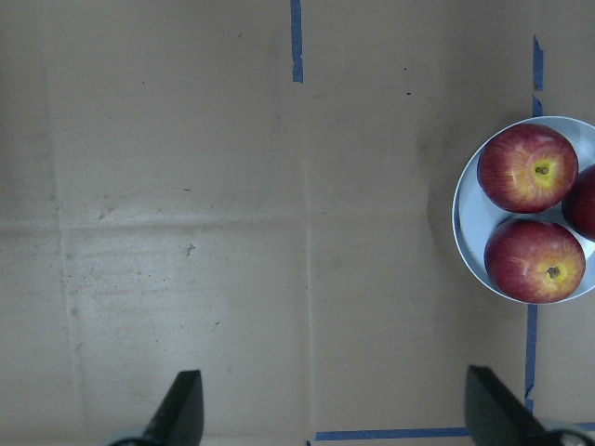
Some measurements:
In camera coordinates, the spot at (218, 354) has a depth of forty-five centimetres.
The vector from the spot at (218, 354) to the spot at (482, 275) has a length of twenty-eight centimetres.
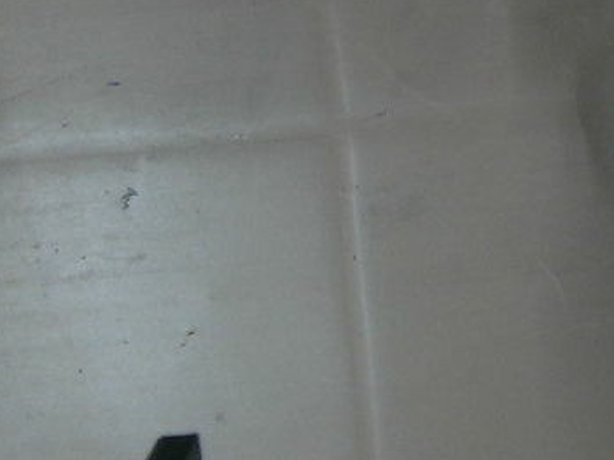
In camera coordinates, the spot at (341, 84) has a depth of forty-one centimetres.
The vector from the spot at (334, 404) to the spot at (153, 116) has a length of nineteen centimetres.
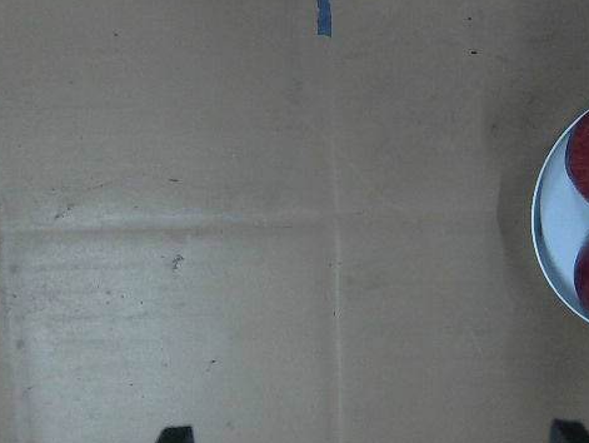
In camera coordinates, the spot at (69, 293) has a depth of forty-five centimetres.
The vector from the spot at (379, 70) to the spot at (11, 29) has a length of twenty-seven centimetres.
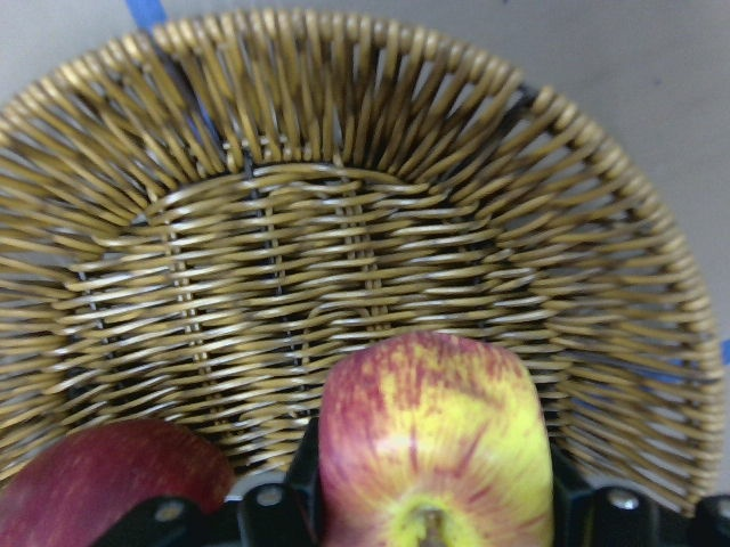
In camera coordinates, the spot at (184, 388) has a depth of nineteen centimetres.
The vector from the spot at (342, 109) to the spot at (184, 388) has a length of eleven centimetres.
